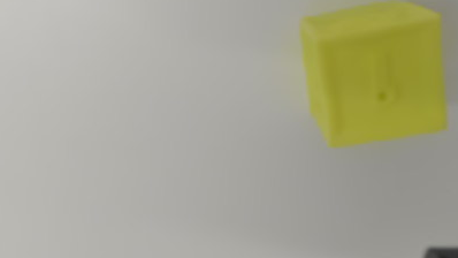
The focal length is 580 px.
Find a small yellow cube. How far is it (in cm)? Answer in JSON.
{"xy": [371, 57], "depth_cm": 26.4}
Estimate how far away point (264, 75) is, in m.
0.317
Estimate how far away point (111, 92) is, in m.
0.320
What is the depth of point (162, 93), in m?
0.320
